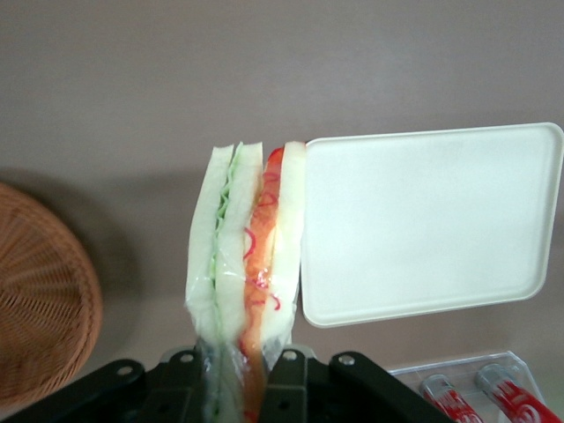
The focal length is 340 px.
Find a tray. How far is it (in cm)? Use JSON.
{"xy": [432, 220], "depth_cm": 48.8}
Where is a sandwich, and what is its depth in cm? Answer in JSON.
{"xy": [249, 264], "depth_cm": 14.1}
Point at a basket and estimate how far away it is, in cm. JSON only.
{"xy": [40, 300], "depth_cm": 42.7}
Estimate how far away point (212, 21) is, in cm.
39.1
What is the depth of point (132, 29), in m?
0.382
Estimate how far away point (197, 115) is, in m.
0.414
